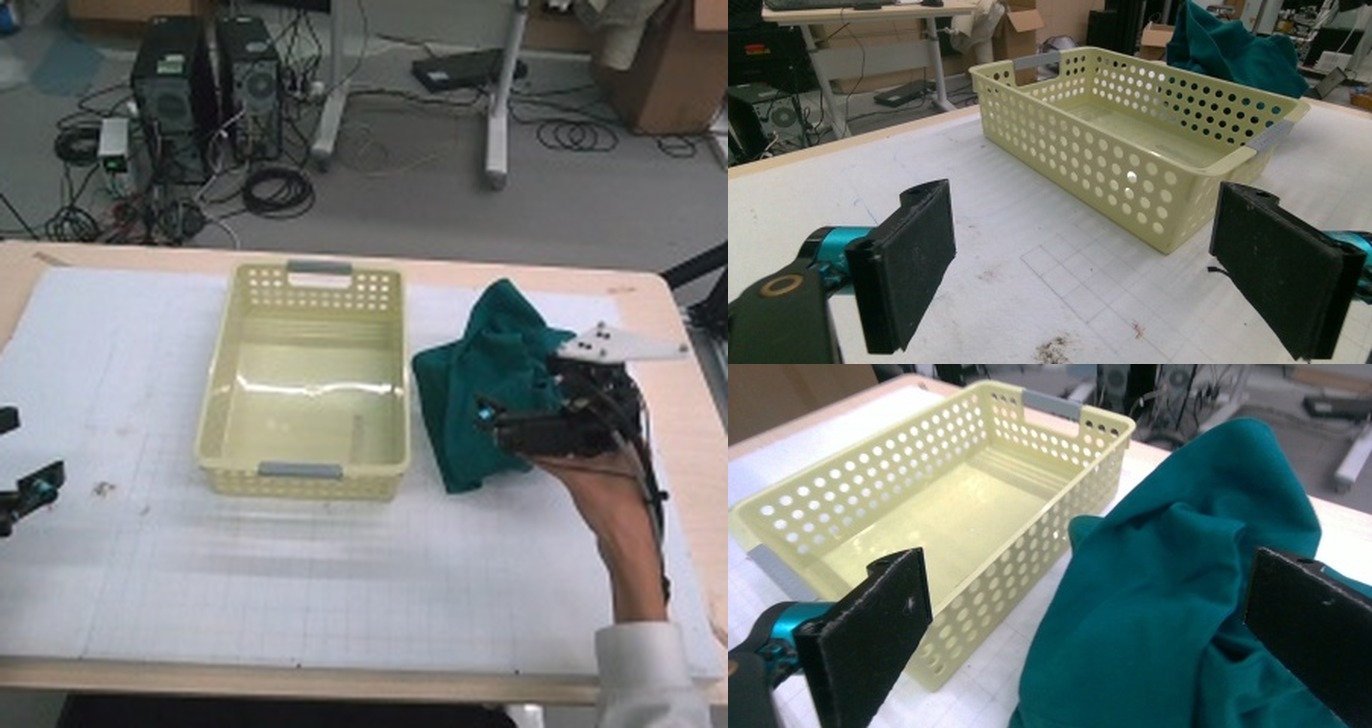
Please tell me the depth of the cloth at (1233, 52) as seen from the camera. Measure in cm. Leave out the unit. 45.7
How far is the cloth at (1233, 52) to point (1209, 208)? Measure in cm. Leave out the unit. 30.7
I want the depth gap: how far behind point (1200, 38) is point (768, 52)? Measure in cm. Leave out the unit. 139.4
